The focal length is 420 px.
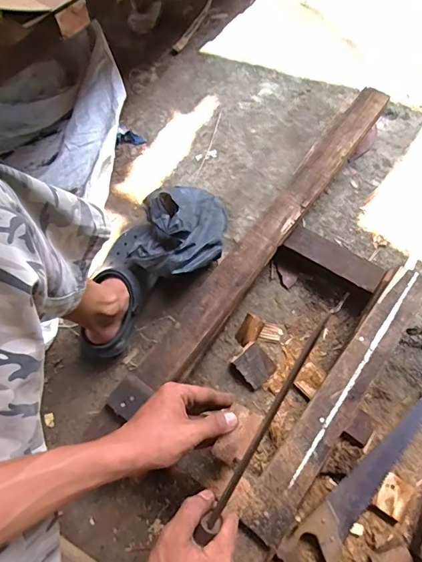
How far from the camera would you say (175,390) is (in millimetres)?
439

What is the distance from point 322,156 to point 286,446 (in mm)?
561

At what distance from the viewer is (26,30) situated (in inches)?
25.70

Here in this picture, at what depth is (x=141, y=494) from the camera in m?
0.713

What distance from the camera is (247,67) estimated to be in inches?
42.94

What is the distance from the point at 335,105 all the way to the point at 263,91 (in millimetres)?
184

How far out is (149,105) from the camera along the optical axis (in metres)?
1.045

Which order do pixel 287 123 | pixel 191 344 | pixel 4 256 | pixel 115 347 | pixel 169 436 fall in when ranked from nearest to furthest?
pixel 4 256
pixel 169 436
pixel 191 344
pixel 115 347
pixel 287 123

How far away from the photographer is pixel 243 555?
0.580 m

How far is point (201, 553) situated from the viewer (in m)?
0.372

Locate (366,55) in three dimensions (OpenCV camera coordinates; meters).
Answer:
(0.414, -0.601, 1.108)

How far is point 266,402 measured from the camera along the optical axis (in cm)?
77.1

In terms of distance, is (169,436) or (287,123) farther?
(287,123)

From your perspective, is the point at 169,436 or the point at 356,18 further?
the point at 356,18

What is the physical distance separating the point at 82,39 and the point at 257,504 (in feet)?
3.495

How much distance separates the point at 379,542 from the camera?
0.663 m

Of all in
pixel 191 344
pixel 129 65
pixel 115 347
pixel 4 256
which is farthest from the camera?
pixel 129 65

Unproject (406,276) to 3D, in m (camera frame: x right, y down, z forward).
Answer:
(0.346, -0.008, 0.733)

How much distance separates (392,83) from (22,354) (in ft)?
3.563

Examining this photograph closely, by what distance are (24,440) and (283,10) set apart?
50.24 inches

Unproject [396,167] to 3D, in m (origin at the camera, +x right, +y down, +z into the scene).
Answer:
(0.425, -0.259, 0.949)

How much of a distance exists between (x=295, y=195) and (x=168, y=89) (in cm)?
50.1

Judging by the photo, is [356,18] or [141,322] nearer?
[141,322]
